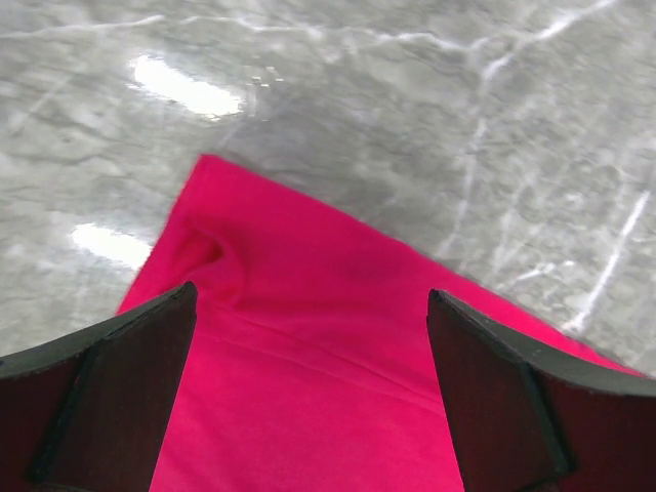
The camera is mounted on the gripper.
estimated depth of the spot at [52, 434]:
7.3 cm
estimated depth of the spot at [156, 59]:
18.9 cm
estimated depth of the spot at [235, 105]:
20.1 cm
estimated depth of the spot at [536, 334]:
27.1 cm
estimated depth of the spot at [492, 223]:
24.7 cm
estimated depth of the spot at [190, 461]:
25.1 cm
